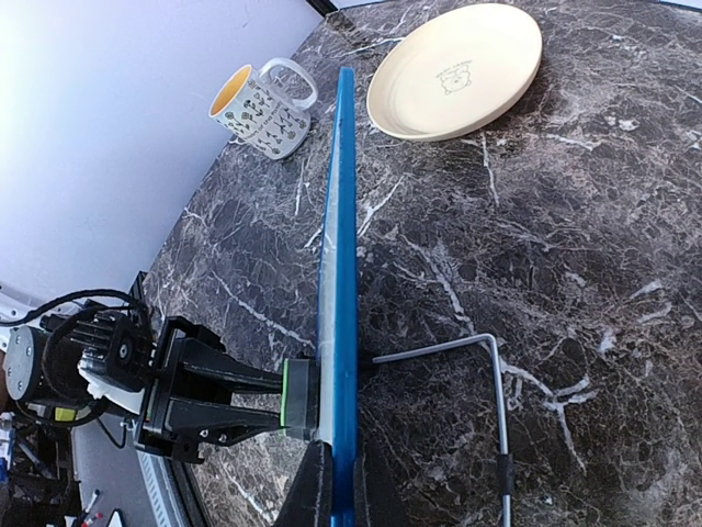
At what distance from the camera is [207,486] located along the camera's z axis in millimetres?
358

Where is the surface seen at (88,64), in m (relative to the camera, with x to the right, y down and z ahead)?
(-0.474, -0.374, 0.524)

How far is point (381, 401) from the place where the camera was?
0.891 feet

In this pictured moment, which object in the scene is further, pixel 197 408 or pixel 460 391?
pixel 460 391

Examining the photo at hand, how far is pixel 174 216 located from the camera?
760 mm

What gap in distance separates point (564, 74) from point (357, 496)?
354mm

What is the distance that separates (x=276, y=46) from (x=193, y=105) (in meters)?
0.222

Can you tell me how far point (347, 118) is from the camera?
0.453 ft

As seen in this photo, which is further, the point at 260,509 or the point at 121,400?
the point at 260,509

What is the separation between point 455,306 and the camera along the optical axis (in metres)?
0.263

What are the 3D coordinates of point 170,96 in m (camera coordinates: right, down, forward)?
(-0.339, -0.334, 0.643)

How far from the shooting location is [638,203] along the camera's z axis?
19.4 centimetres

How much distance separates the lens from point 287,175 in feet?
1.613

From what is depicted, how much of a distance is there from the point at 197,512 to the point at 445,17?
25.37 inches

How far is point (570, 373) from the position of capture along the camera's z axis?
0.629ft

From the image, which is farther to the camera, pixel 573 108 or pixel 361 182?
pixel 361 182

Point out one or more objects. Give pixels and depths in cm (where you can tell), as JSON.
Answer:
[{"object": "eraser", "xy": [294, 399], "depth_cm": 19.7}, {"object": "wire stand", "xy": [500, 401]}]

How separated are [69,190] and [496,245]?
29.43 inches
